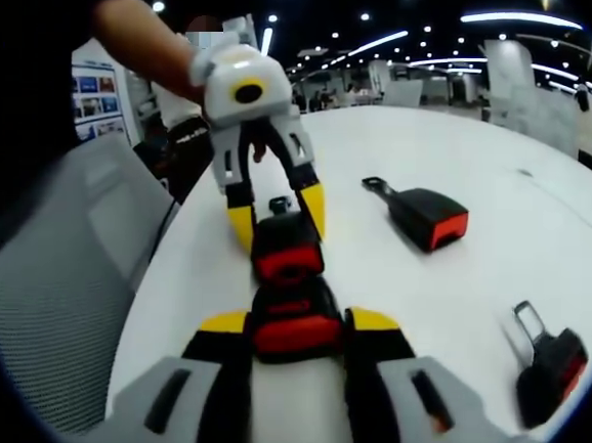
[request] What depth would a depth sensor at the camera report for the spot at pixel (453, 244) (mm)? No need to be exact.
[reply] About 149 mm
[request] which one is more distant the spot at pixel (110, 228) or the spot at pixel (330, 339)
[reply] The spot at pixel (110, 228)
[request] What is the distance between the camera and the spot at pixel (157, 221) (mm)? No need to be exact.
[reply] About 286 mm
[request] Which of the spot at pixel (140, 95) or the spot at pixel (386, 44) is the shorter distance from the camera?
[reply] The spot at pixel (140, 95)
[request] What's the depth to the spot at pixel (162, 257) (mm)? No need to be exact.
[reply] About 218 mm
